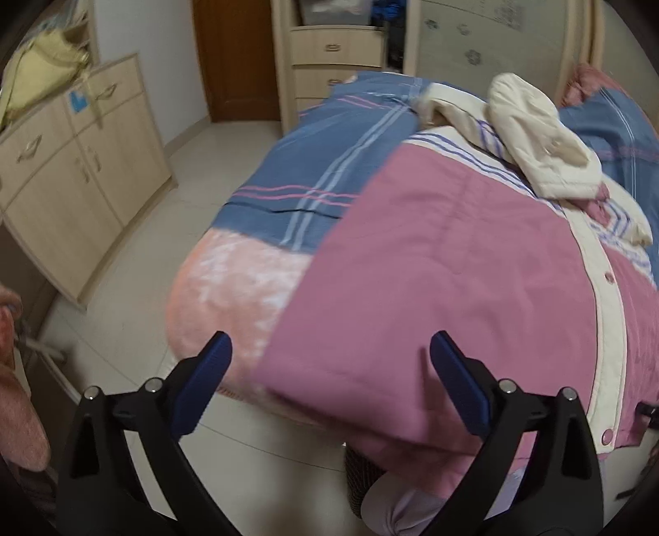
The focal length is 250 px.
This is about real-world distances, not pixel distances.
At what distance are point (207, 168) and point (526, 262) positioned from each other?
1.507 m

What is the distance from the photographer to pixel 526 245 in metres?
0.156

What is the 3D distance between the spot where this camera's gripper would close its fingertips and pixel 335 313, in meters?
0.009

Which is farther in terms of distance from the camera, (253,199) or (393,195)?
(253,199)

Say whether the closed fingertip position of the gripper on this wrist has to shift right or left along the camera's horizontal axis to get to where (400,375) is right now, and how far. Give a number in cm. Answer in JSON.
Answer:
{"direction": "right", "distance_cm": 3.3}

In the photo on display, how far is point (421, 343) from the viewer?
0.117 m

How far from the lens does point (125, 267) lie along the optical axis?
81.8cm

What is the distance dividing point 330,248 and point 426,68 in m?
1.147

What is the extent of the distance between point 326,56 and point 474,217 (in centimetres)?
121.1

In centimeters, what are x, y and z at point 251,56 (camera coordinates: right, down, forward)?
(-54.4, -143.1, 125.5)

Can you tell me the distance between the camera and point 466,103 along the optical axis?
0.274m

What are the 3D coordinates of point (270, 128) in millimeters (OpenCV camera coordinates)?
(-414, -941, 1560)

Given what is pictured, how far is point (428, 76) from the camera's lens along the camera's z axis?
0.836 metres

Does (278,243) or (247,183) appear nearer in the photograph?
(278,243)

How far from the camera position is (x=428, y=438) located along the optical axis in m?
0.091

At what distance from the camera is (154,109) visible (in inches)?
44.86

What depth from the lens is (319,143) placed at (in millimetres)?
331

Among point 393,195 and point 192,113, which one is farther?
point 192,113

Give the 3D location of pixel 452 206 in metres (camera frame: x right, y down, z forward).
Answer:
(0.095, -0.044, 0.178)

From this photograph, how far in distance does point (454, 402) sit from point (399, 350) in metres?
0.041

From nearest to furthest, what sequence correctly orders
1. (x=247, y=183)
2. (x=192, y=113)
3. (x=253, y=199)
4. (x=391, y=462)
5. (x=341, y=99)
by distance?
(x=391, y=462) → (x=253, y=199) → (x=247, y=183) → (x=341, y=99) → (x=192, y=113)

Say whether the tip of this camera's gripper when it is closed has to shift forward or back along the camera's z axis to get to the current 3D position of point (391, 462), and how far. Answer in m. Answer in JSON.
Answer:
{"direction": "back", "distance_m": 0.032}

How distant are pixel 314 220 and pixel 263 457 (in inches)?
22.78

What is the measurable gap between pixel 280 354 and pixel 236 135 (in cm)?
181.6

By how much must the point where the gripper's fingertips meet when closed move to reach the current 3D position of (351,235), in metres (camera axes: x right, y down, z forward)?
(0.015, -0.054, 0.039)

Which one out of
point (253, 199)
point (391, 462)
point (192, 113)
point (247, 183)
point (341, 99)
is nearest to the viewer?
point (391, 462)

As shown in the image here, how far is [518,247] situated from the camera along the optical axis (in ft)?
0.504
